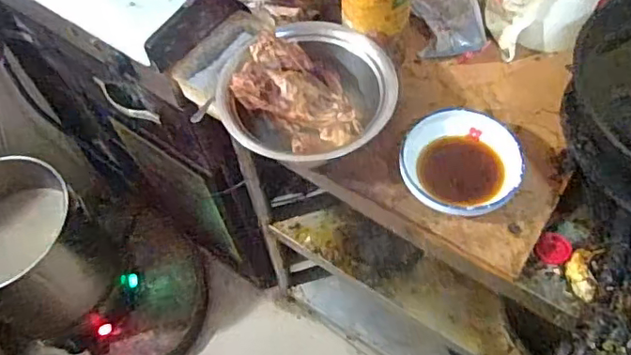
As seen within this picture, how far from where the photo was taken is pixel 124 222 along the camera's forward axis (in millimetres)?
1557

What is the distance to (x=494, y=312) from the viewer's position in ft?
3.46

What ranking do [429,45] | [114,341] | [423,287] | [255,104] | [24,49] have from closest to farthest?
[255,104]
[429,45]
[423,287]
[24,49]
[114,341]

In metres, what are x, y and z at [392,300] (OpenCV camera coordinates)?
(0.149, 0.236, 1.101)

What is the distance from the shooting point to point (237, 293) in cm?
160.2

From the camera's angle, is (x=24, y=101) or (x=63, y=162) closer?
(x=24, y=101)

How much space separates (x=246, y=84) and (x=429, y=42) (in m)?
0.33

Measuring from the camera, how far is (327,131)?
0.81 metres

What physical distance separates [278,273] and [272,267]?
44mm

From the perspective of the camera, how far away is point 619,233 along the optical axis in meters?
0.75

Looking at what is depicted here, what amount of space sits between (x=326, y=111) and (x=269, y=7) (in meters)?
0.24

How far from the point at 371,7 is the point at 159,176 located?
35.22 inches

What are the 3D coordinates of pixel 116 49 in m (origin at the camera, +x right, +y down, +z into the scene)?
(-0.316, -0.204, 0.909)

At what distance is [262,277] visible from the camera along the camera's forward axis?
1489mm

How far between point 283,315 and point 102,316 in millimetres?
473

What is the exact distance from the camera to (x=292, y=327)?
5.178 ft

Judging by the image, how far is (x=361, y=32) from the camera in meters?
0.83

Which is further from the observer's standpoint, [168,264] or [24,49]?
[168,264]

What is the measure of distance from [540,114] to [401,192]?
254mm

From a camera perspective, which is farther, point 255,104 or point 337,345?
point 337,345

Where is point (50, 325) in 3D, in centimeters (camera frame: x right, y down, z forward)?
(-65.4, 36.5, 141.1)

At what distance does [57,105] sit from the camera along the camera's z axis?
1403mm

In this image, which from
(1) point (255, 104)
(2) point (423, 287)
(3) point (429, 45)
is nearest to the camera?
(1) point (255, 104)
